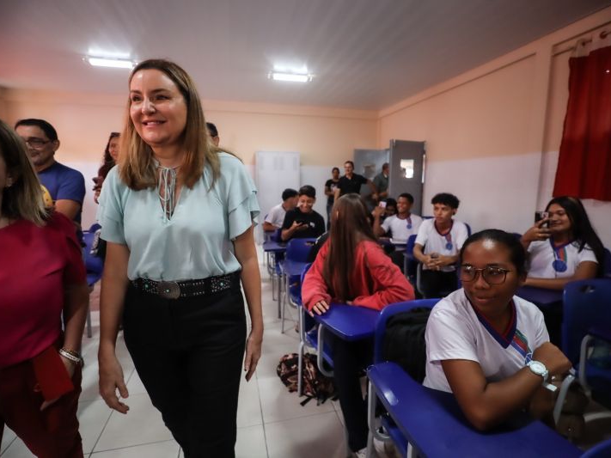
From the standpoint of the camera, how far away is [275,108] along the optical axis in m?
7.33

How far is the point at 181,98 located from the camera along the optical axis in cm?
94

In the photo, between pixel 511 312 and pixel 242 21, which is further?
pixel 242 21

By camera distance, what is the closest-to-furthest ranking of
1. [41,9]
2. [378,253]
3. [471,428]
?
[471,428] < [378,253] < [41,9]

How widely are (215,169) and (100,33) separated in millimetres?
4245

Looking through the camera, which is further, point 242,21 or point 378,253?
point 242,21

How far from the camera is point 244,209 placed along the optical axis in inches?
39.7

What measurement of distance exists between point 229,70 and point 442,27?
3.21 meters

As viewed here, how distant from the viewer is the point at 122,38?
13.0ft

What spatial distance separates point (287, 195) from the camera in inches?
168

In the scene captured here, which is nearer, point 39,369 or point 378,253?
point 39,369

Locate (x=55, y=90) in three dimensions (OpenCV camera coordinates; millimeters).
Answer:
(-5039, -2788, 6237)

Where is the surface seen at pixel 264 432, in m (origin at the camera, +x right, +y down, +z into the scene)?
(-0.24, 1.20, 1.81)

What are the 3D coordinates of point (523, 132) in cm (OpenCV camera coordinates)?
(287, -127, 404)

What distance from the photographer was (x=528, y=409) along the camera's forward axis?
1.06 m

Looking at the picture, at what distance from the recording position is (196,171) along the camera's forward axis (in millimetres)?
944

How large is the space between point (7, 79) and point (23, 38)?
2.41 meters

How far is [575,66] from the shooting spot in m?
3.37

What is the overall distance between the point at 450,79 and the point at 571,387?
495 centimetres

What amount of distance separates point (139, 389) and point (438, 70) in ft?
18.5

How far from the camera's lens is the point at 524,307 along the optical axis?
1.12m

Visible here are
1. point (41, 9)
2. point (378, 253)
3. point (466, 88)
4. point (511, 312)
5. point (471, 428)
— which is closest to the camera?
point (471, 428)

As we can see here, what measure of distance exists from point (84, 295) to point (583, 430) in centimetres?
261
